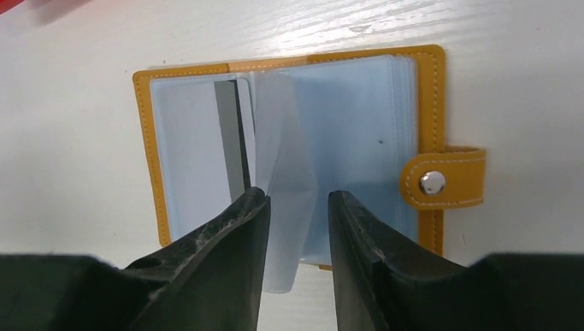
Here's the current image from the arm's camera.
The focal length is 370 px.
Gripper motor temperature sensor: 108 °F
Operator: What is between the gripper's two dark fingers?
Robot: A pale, flexible page or sleeve of the open booklet-like item is between the fingers.
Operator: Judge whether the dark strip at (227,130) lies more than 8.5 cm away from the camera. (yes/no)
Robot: yes
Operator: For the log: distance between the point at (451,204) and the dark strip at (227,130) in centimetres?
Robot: about 11.3 cm
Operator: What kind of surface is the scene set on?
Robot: The scene is set on a plain, whitish flat surface.
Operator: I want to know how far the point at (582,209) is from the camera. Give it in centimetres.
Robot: about 14.2 cm
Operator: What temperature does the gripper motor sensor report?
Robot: The gripper motor sensor reports 108 °F.
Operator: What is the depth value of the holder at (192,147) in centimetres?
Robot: about 20.5 cm
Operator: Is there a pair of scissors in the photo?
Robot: No, there are no scissors in the photo.
